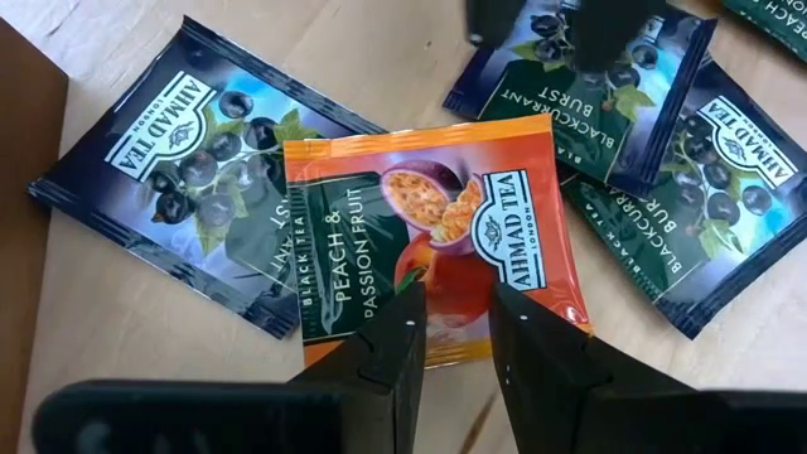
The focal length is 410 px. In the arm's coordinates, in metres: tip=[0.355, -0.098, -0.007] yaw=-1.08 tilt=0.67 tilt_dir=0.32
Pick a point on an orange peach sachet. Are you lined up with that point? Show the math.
Orange peach sachet: pixel (429, 240)
Spot straight below the gripper: (445, 303)
Offset right in the image ~ -0.006 m
Offset up in the image ~ 0.014 m
Image right, in the arm's axes = (cos(yaw), sin(yaw)) = (cos(-1.08), sin(-1.08)) = (0.471, -0.882)
Image up, in the arm's axes = (-sin(yaw), cos(yaw)) = (0.882, 0.471)
Move = offset right * image right + offset up * image up = -0.006 * (0.471, -0.882) + 0.014 * (0.882, 0.471) = (0.010, 0.012) m
New position = tip + move = (0.355, -0.098) + (0.010, 0.012) = (0.365, -0.086) m
Distance to move = sqrt(0.010**2 + 0.012**2) = 0.016 m
Lined up (within 0.02 m)? 0.016 < 0.02, so yes
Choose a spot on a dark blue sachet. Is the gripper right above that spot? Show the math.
Dark blue sachet: pixel (202, 177)
Spot straight below the gripper: (445, 303)
Offset right in the image ~ -0.066 m
Offset up in the image ~ 0.032 m
Image right, in the arm's axes = (cos(yaw), sin(yaw)) = (cos(-1.08), sin(-1.08)) = (0.471, -0.882)
Image up, in the arm's axes = (-sin(yaw), cos(yaw)) = (0.882, 0.471)
Move = offset right * image right + offset up * image up = -0.066 * (0.471, -0.882) + 0.032 * (0.882, 0.471) = (-0.003, 0.073) m
New position = tip + move = (0.355, -0.098) + (-0.003, 0.073) = (0.352, -0.025) m
Distance to move = sqrt((-0.003)**2 + 0.073**2) = 0.073 m
Lined up (within 0.02 m)? 0.073 >= 0.02, so no
